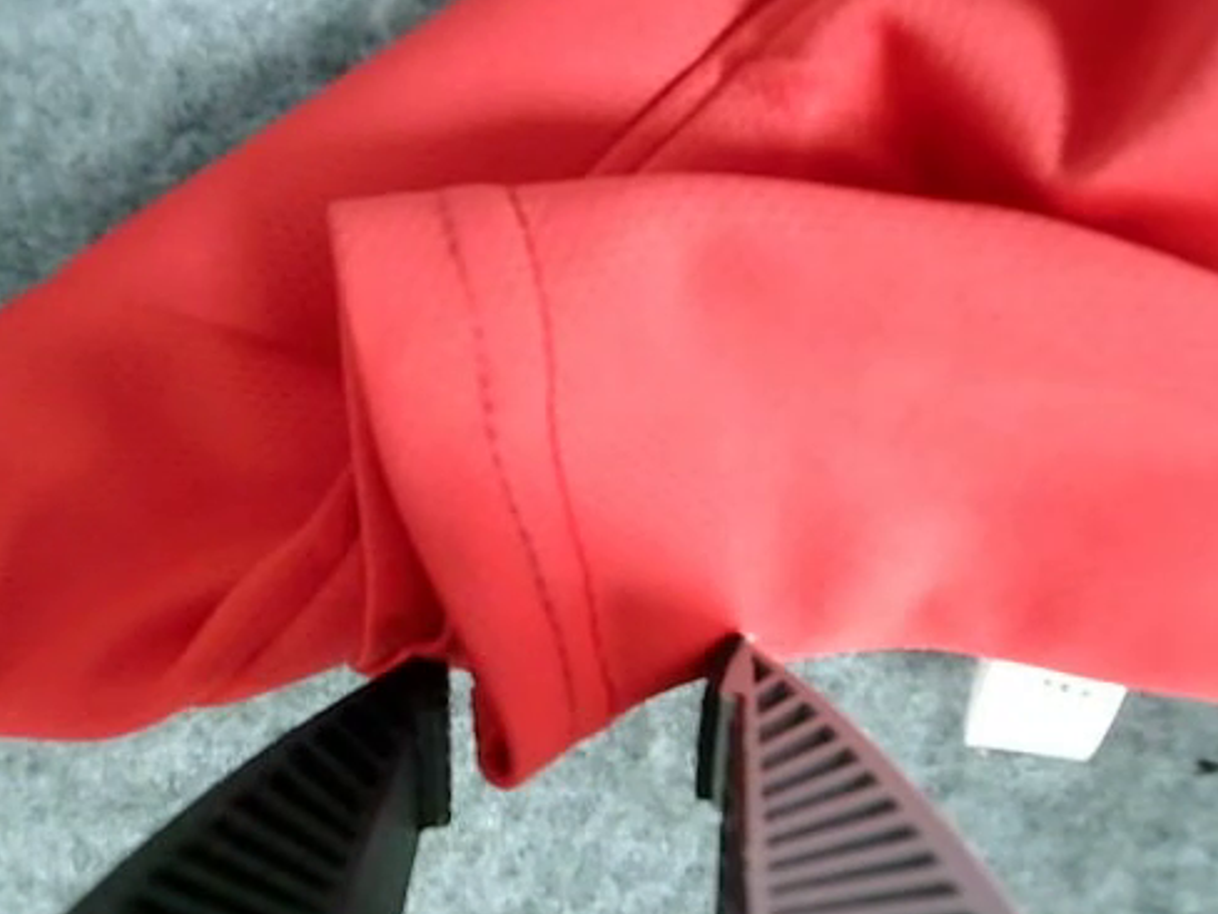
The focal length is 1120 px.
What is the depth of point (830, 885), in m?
0.088
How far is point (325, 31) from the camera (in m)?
0.127
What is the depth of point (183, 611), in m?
0.130
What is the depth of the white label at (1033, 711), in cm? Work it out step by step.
Physical size: about 1.8 cm
Edge pixels: (970, 701), (1110, 725)
Size in pixels = sqrt((1110 - 970)^2 + (725 - 701)^2) = 142 px
Distance = focal length * physical size / size in pixels = 1120 * 1.8 / 142 = 14.2 cm
